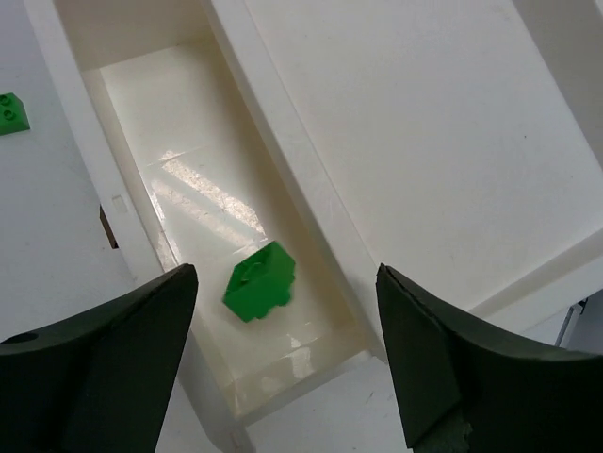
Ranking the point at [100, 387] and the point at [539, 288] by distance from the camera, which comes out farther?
the point at [539, 288]
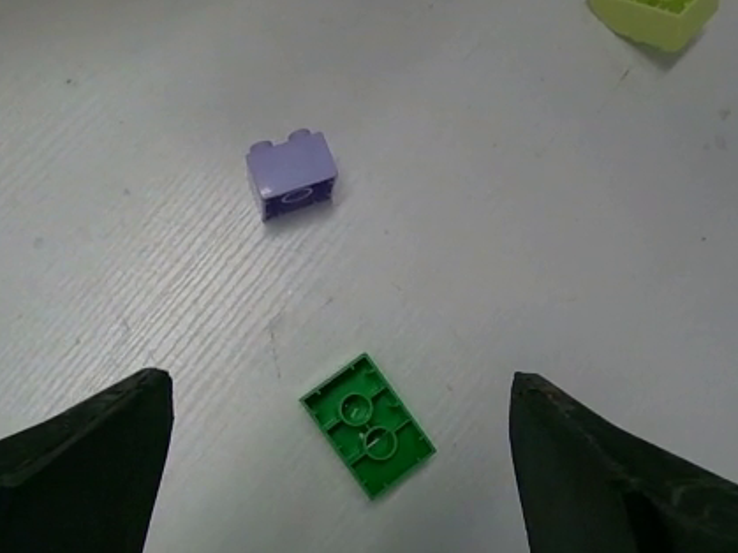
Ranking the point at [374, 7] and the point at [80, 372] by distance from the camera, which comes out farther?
the point at [374, 7]
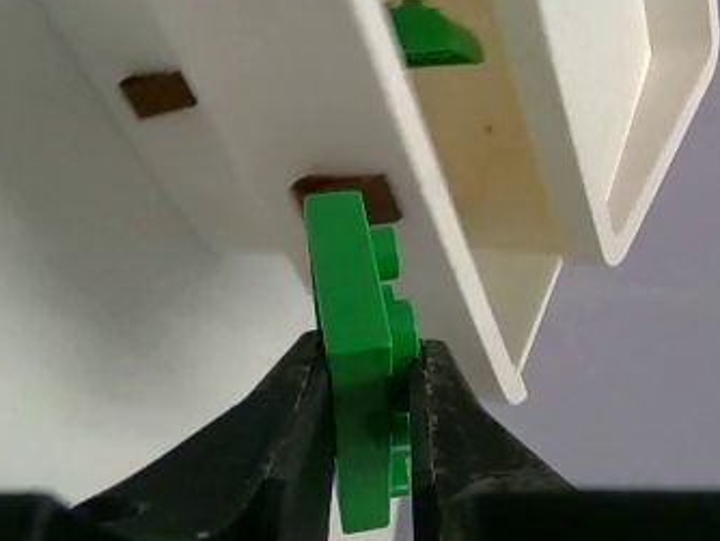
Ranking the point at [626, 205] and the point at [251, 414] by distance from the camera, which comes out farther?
the point at [626, 205]
